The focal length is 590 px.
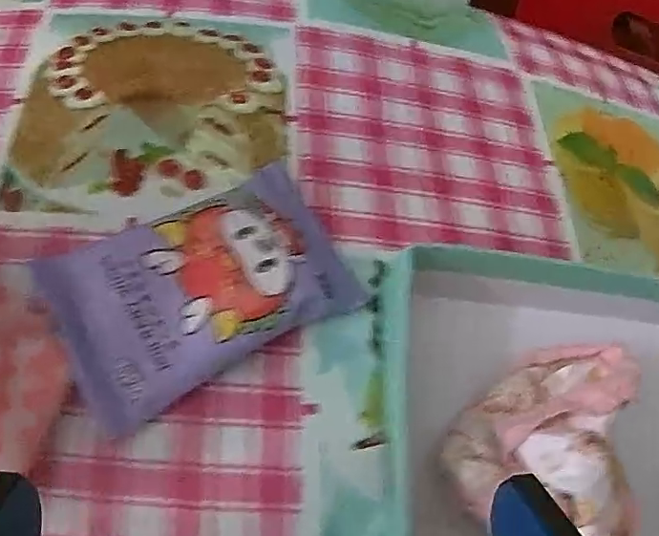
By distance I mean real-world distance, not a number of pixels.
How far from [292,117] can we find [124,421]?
5.58 inches

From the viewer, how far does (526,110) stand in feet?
0.926

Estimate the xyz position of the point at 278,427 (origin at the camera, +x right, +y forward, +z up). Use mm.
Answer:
(-16, 178, -50)

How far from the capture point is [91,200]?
0.656 feet

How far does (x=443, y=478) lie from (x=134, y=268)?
0.119 metres

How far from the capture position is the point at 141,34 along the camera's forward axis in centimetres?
24.3

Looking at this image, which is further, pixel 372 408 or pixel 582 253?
pixel 582 253

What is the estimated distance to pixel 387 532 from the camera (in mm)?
169

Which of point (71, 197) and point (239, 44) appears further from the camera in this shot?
point (239, 44)

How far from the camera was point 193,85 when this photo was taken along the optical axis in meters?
0.237

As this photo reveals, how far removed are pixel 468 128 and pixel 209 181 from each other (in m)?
0.125

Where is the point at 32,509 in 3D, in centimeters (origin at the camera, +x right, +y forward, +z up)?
(-5.4, 9.1, -4.4)

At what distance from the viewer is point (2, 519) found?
8.0 centimetres

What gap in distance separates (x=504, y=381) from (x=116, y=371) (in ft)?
0.409

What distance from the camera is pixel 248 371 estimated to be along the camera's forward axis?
184mm

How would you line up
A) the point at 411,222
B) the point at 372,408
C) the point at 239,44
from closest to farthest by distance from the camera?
the point at 372,408 → the point at 411,222 → the point at 239,44

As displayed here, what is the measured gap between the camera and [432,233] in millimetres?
229

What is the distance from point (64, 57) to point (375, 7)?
0.523 feet

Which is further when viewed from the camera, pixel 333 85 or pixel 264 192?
pixel 333 85

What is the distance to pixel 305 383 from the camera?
0.613ft

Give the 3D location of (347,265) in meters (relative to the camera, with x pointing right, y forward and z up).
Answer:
(0.006, 0.210, 0.001)

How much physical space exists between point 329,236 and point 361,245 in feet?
0.041

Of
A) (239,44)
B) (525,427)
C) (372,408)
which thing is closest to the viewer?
(525,427)
